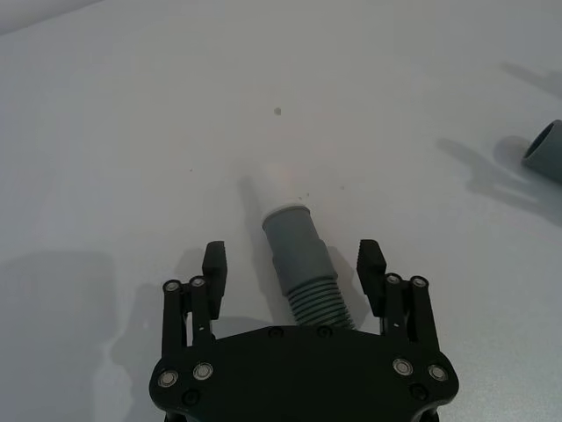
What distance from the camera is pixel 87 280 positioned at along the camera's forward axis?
0.161 m

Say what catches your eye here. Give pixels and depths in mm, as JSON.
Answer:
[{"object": "short pipe", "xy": [295, 235], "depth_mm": 157}]

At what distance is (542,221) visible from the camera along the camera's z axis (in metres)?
0.184

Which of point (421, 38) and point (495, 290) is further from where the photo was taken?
point (421, 38)

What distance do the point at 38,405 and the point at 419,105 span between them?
242 millimetres

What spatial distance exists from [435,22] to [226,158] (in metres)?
0.185

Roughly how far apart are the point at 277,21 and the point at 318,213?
0.147 m

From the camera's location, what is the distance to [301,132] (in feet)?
0.648

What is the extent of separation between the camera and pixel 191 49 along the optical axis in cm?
22.8

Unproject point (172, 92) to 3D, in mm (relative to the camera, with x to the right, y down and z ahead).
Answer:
(-67, -69, 211)

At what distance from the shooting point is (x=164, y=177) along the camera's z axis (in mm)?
187

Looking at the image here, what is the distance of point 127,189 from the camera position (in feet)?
0.601

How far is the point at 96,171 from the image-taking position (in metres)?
0.188

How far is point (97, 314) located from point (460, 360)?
6.45 inches

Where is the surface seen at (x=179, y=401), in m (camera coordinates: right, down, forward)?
(-0.027, 0.052, 0.091)

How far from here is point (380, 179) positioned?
0.186m

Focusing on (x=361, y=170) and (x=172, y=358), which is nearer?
(x=172, y=358)
